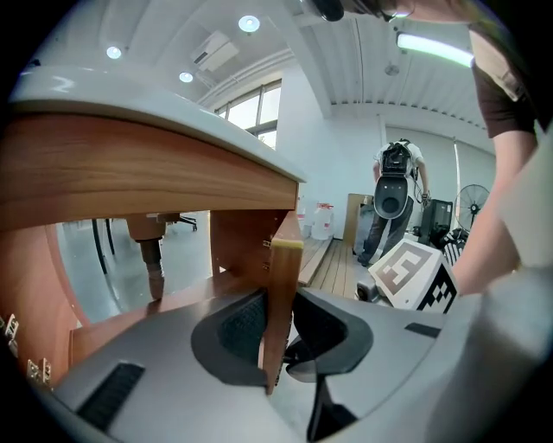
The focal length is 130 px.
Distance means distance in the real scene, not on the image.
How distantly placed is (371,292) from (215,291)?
1.280ft

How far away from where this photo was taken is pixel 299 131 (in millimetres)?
2583

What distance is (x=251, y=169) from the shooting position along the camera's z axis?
0.581ft

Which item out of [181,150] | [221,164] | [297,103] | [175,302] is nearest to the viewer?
[181,150]

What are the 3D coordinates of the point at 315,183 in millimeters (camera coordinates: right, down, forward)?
(790, -832, 2577)

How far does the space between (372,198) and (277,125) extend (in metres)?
2.763

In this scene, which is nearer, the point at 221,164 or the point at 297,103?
the point at 221,164

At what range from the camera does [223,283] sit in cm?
39.0

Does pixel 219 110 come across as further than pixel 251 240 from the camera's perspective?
Yes

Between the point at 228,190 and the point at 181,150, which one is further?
the point at 228,190

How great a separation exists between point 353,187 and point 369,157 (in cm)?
66.1

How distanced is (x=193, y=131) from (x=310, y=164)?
9.389 feet

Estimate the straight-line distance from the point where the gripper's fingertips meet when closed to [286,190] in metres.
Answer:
0.215

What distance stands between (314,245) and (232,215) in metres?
1.318

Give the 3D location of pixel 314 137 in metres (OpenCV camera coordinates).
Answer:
(0.800, -1.863, 2.444)

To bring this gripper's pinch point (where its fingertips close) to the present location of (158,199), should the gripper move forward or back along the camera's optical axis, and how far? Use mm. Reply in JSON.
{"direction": "back", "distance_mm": 26}

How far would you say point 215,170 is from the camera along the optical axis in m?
0.128

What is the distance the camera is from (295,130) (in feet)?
8.628

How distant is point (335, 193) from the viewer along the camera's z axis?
2.407 metres

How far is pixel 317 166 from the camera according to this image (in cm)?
251.4

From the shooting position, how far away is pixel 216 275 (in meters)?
0.425

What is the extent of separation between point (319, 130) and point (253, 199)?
10.084 ft

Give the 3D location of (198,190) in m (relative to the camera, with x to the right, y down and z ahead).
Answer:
(-0.078, -0.033, 0.116)

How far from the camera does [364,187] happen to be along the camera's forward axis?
83.70 inches

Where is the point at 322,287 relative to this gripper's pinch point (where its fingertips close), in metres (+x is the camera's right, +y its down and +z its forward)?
(0.331, 0.423, 0.789)

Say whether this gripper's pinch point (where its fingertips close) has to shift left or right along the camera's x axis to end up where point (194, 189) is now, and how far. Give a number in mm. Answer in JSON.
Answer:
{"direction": "left", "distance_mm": 88}

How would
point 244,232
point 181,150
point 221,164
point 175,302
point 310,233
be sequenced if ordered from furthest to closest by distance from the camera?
point 310,233 → point 244,232 → point 175,302 → point 221,164 → point 181,150
